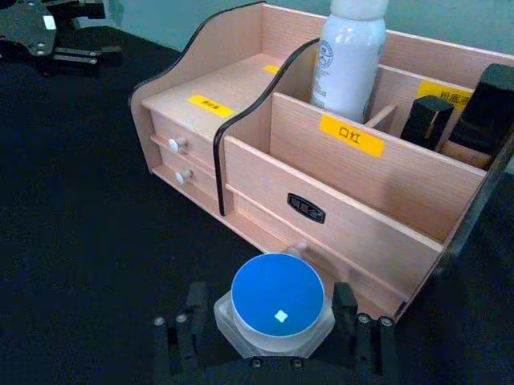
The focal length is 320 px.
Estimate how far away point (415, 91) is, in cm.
23.8
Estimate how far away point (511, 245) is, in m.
0.271
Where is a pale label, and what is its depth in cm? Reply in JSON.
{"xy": [347, 60], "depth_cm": 21.5}
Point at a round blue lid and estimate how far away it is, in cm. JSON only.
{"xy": [277, 293], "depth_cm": 17.9}
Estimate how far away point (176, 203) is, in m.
0.313
